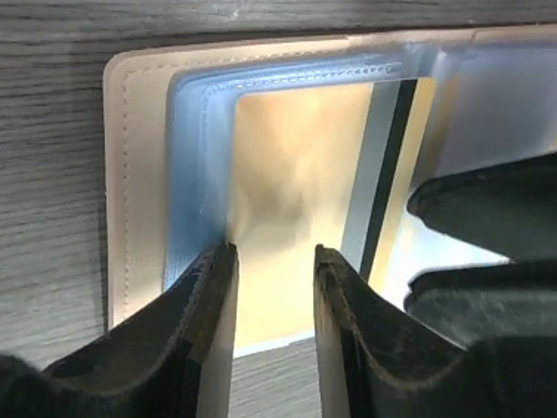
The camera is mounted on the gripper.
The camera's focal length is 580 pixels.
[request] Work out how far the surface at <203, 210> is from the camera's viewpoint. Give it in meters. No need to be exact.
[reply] Approximately 0.14 meters.
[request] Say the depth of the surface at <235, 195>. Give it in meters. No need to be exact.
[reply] Approximately 0.15 meters.
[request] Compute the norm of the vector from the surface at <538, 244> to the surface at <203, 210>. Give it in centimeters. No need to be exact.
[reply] Approximately 9 centimeters.
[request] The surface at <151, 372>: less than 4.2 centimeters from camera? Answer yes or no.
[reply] No.
